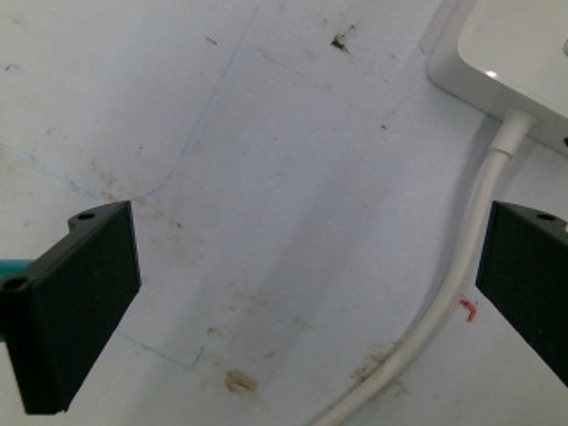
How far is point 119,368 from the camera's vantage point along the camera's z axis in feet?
0.599

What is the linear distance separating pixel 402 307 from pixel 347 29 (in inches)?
5.12

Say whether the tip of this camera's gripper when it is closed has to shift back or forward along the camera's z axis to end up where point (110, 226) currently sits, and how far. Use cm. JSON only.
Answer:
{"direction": "back", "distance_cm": 2.6}

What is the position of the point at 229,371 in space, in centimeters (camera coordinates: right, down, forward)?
(-2.6, 7.6, 18.2)

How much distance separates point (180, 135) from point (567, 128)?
16.1cm

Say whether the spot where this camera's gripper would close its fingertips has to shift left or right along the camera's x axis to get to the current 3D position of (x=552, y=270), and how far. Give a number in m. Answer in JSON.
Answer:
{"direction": "right", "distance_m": 0.049}

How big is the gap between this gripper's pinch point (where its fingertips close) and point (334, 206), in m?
0.067

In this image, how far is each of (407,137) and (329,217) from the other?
0.051m

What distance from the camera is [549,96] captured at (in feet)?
0.481

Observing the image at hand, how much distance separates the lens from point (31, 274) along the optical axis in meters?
0.065

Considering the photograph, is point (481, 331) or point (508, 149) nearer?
point (508, 149)

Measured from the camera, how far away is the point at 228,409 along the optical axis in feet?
0.602

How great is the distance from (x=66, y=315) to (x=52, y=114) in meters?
0.142

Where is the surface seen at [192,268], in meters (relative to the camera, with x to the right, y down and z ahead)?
(-0.043, 0.026, 0.180)

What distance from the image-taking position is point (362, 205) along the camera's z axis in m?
0.178

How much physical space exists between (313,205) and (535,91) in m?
0.097

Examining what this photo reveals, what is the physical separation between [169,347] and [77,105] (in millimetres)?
122

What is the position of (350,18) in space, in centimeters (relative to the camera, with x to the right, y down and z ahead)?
(3.0, -8.8, 17.4)

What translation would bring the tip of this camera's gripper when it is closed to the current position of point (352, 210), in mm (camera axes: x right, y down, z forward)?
(25, -9, 64)

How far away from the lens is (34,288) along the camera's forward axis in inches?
2.42

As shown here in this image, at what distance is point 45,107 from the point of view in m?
0.176

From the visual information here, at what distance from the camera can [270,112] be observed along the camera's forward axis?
176 mm

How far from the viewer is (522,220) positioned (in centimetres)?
9.1

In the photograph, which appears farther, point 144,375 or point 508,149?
point 144,375
